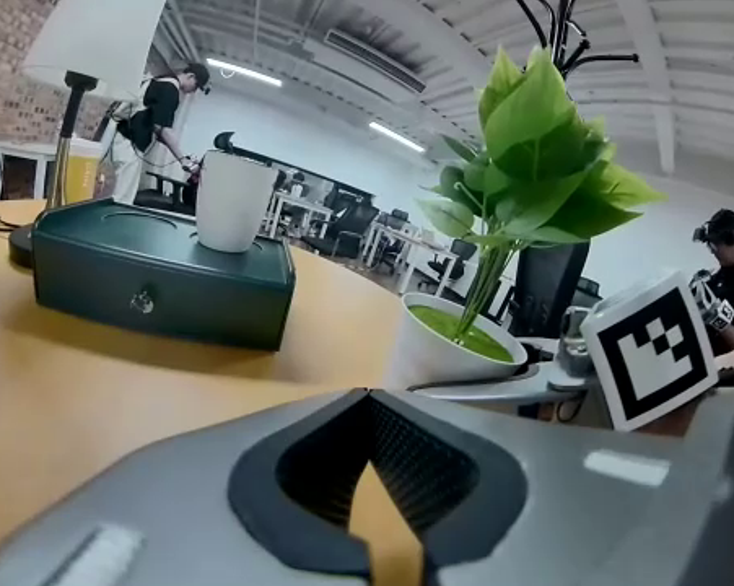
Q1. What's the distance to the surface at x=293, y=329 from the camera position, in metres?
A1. ~0.276 m

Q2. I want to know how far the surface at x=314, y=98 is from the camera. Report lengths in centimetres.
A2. ~374.5 cm

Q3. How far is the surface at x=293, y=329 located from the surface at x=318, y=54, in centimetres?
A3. ~347.0 cm

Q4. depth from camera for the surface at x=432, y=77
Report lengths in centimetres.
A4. ~242.9 cm

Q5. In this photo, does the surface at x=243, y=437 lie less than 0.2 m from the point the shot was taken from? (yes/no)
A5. yes

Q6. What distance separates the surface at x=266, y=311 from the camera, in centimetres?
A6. ~20.2 cm

